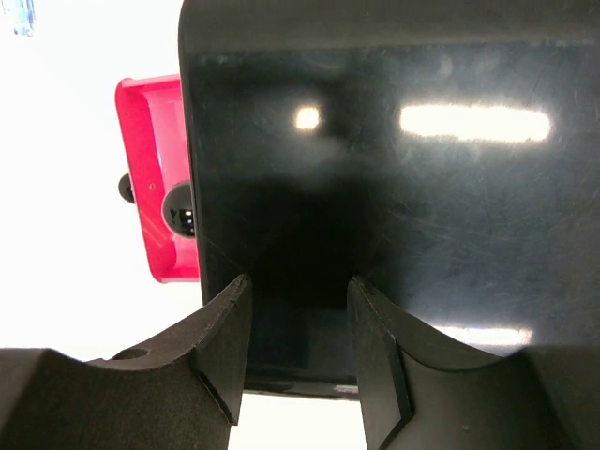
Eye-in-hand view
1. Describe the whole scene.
A large, glossy black object with bright light reflections fills much of the view, above a white surface. A pinkish-red tray is partly hidden behind its left edge, with a shiny black ball-like object in it and a smaller dark round one just beside it. Two dark gripper fingers reach in from the bottom, and a bit of something clear and bluish shows at the top left.
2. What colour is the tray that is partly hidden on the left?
Bright pinkish red
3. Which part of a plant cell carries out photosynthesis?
The chloroplast
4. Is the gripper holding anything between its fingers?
No, nothing is gripped
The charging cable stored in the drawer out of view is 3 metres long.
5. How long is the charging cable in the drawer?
The charging cable is 3 metres long.
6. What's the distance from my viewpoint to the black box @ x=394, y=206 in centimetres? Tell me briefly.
The z-distance from the camera to the black box @ x=394, y=206 is 14.1cm.
